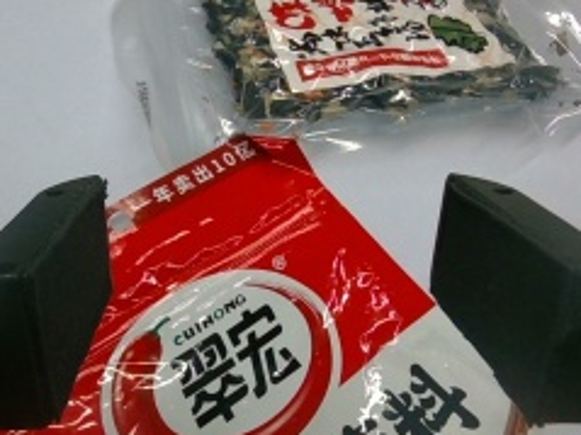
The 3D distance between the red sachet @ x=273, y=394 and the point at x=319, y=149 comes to 4.4in.
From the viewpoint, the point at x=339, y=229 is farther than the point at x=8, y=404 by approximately 5.5in.
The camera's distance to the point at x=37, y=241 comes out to 3.0in.
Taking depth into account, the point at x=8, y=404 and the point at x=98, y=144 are 6.8in apart.
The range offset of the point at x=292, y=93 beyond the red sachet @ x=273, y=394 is 3.0in.
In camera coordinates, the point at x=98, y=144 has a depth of 9.0in.
